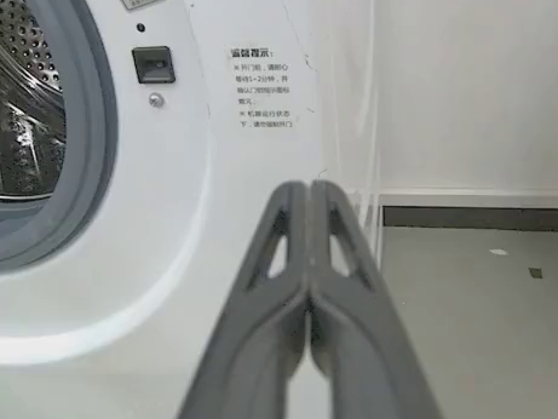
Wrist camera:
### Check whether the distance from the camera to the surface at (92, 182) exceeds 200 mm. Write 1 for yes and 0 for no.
1

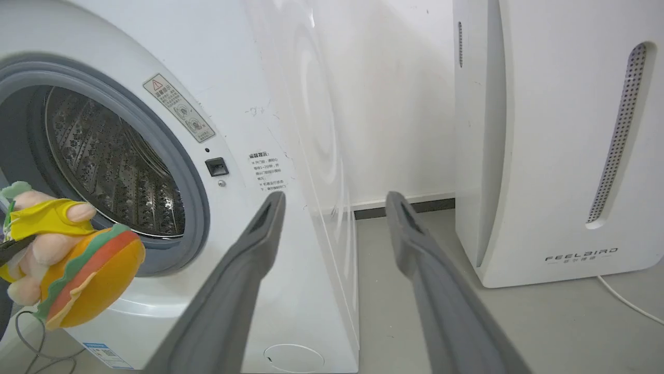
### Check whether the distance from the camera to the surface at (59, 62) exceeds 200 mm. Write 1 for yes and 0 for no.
1

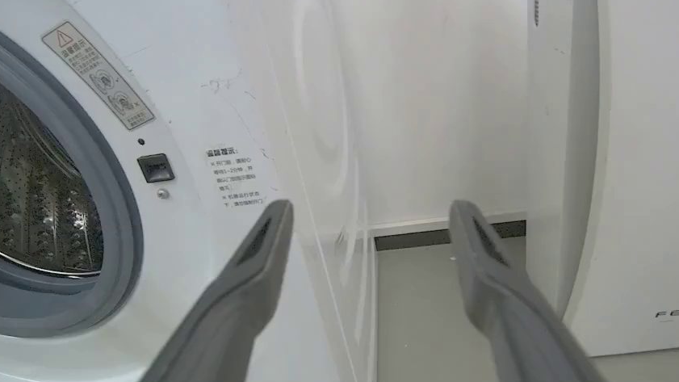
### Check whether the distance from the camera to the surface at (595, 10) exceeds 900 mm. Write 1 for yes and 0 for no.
0

